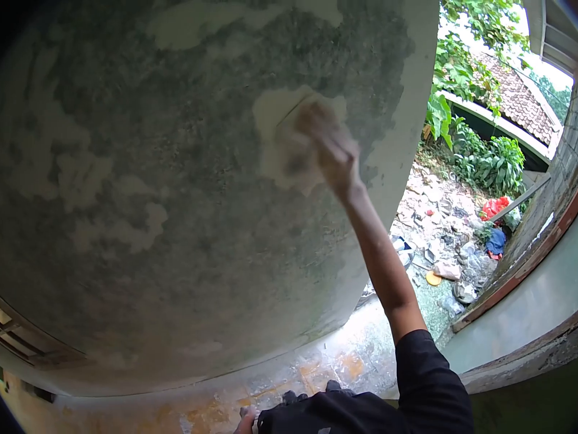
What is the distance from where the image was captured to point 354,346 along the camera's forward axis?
4.267ft

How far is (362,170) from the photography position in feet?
1.484

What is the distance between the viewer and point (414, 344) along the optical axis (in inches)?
9.83

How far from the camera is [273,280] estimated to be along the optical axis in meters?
0.588

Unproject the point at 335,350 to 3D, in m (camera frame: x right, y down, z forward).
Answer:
(0.311, 0.910, 1.292)

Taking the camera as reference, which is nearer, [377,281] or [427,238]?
[377,281]

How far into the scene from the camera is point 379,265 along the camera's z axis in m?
0.359

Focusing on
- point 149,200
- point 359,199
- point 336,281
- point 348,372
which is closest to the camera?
point 149,200

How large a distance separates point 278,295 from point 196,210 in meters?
0.420

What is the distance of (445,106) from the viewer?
2.794 m

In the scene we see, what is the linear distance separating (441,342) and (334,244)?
4.764 feet

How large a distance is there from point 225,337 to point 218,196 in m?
0.646

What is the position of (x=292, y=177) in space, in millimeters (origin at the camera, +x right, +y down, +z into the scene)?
(6, -69, 389)

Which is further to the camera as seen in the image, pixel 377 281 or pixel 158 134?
pixel 377 281

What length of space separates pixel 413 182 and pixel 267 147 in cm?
292.8

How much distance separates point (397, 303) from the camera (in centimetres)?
33.1

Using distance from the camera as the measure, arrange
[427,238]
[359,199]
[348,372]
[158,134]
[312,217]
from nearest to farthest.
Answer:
[158,134]
[359,199]
[312,217]
[348,372]
[427,238]

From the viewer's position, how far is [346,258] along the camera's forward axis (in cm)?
68.7

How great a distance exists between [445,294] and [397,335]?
1721mm

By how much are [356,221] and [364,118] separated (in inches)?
7.50

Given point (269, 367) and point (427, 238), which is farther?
point (427, 238)

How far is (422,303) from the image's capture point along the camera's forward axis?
4.868 feet

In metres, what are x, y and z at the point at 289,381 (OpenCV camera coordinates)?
(-0.007, 1.056, 1.150)
